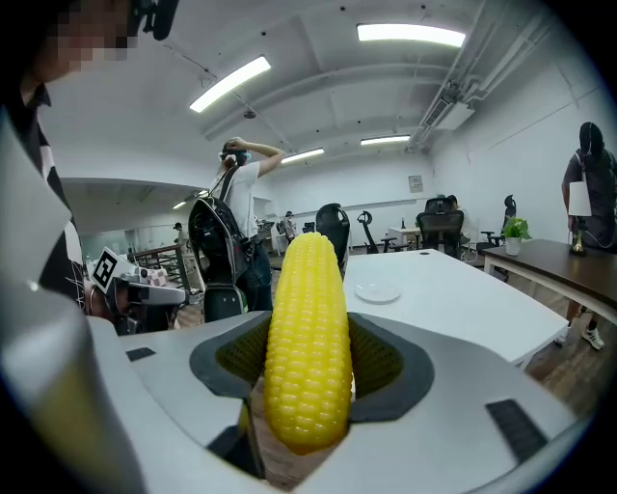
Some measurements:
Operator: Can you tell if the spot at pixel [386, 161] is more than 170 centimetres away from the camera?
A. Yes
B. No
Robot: A
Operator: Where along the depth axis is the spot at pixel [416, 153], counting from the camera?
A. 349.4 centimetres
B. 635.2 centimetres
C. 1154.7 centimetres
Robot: A
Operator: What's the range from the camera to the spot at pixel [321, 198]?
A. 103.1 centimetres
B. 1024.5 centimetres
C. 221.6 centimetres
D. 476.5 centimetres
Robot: D
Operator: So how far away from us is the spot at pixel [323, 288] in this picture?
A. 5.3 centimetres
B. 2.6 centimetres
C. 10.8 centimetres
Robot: C
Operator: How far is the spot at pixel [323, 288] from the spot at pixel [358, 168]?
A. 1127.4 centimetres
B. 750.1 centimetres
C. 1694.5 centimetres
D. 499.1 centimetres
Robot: D
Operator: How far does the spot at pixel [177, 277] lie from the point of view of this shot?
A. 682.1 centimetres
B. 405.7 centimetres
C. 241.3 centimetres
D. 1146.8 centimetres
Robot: C
